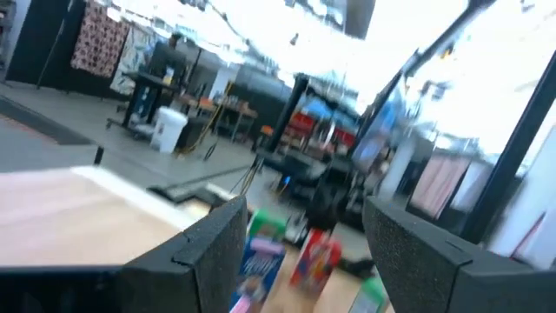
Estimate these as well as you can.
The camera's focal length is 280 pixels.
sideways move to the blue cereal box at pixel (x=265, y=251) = left by 35 mm
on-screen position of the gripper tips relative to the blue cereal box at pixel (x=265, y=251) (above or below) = above
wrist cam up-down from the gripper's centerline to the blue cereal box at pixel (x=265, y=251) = down by 239 mm
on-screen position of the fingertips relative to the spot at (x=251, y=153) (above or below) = below
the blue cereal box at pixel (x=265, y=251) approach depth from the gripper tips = 278 mm
